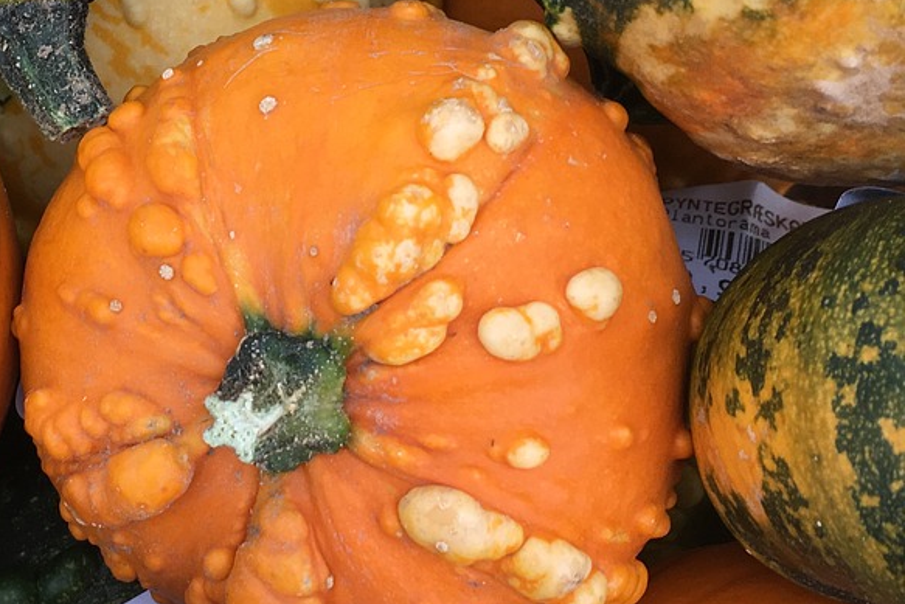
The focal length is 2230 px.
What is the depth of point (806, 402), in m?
0.31
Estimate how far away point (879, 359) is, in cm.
29.9
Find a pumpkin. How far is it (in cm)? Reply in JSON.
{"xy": [364, 347], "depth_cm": 31.1}
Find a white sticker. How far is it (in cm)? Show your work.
Position in the image: (728, 229)
Edges: (679, 247), (825, 207)
Size in pixels = sqrt((825 - 679)**2 + (247 - 207)**2) = 151 px
Actual size ~ 2.7 cm
Distance = focal length * actual size / size in pixels = 2230 * 2.7 / 151 = 39.9 cm
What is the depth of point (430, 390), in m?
0.31
